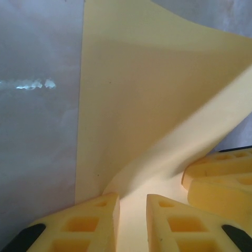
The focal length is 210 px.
Prompt: For alignment with the sheet @ x=140, y=105, how much vertical motion in the tool frame does the gripper need? Use mm.
Response: 41 mm up

Prompt: find the forward offset of the sheet @ x=140, y=105 from the fingertips along the gripper's axis
Use mm.
Response: 17 mm

